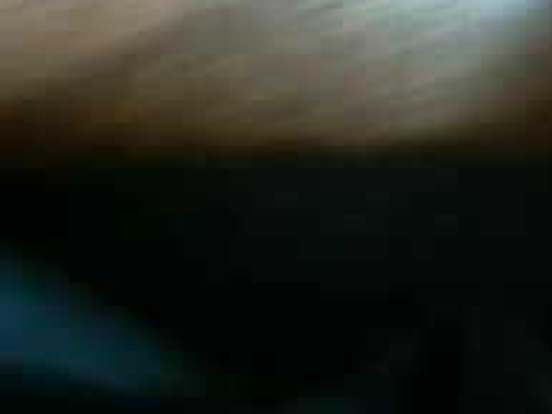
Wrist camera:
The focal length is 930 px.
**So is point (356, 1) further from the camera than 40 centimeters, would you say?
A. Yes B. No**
B. No

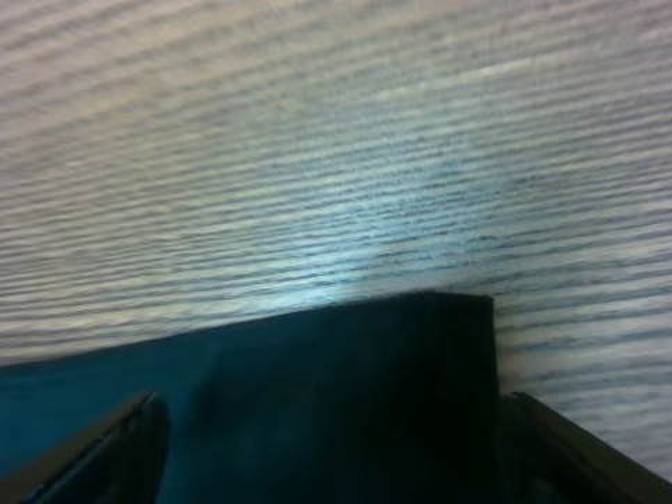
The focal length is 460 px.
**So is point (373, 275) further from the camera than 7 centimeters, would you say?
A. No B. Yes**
B. Yes

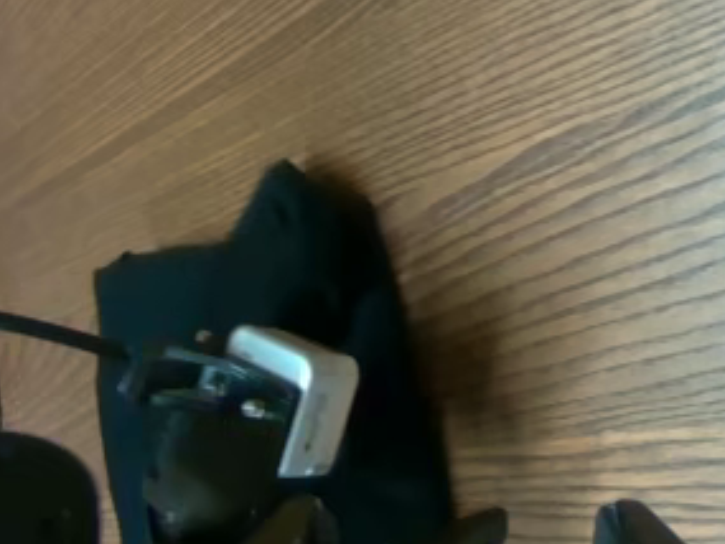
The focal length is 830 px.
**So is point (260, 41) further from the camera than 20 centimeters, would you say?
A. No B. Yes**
B. Yes

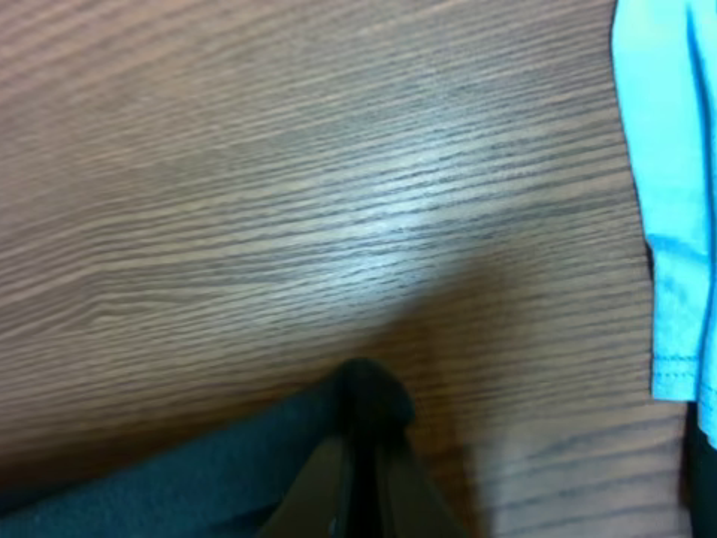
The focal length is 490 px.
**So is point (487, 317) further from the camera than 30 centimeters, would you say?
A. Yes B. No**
B. No

